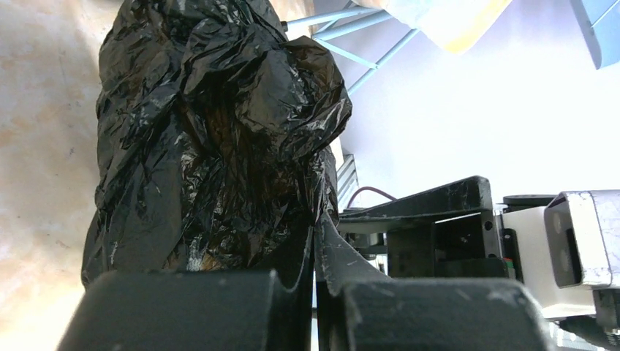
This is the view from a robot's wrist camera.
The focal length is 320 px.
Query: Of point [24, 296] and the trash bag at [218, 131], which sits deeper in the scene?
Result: Point [24, 296]
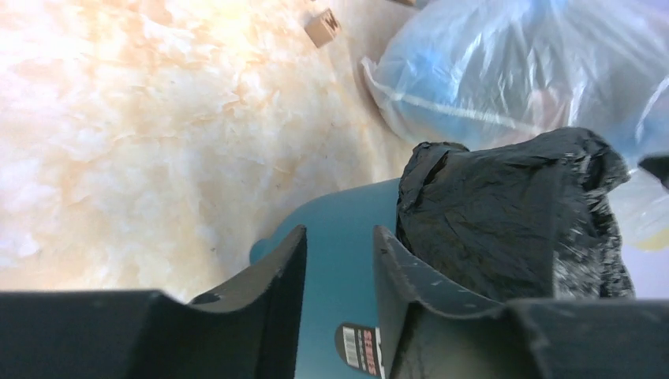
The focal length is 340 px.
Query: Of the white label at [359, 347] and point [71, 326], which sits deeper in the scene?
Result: The white label at [359, 347]
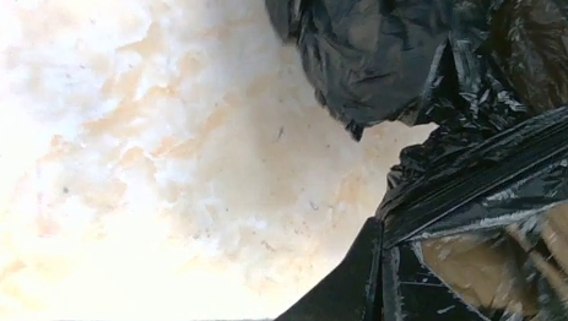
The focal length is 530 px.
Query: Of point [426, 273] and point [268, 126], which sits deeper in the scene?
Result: Point [268, 126]
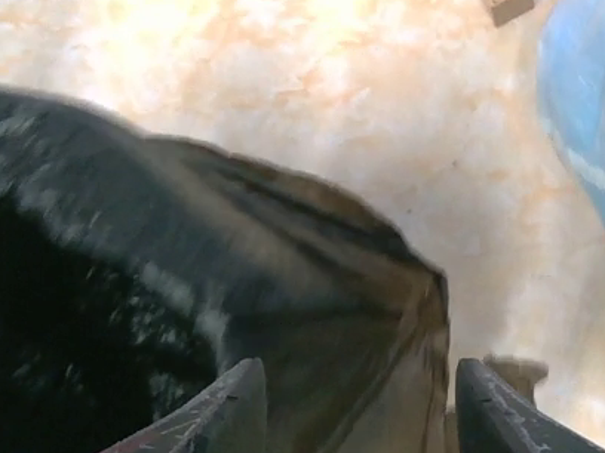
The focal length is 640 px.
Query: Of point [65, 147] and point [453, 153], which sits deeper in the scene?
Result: Point [453, 153]
